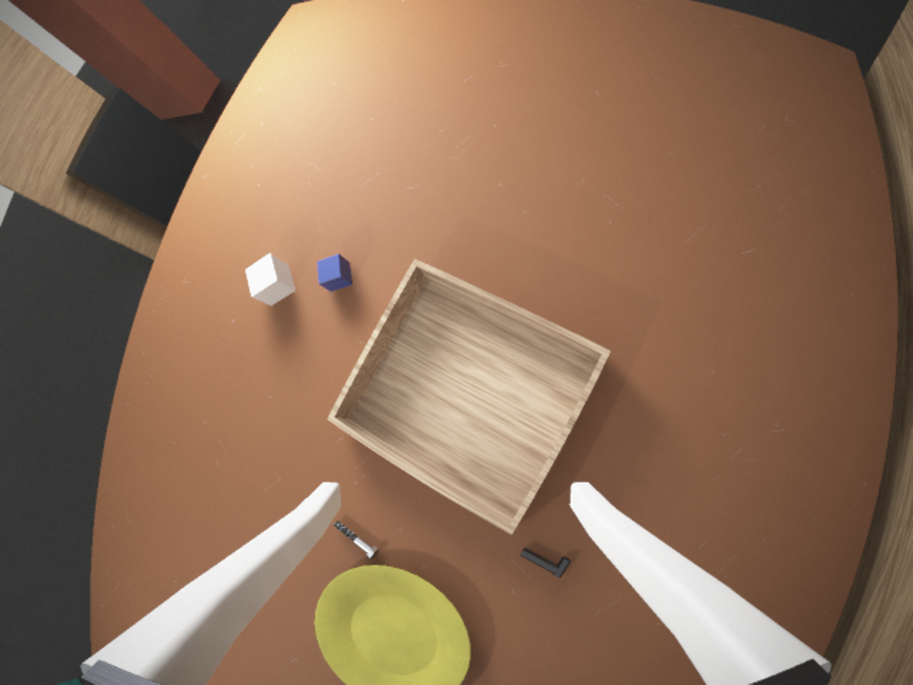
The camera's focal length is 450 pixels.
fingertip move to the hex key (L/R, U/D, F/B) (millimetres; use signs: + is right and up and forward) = (83, -158, 218)
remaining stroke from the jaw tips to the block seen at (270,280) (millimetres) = 332
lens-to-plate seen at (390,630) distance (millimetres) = 393
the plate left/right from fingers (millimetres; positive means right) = -68
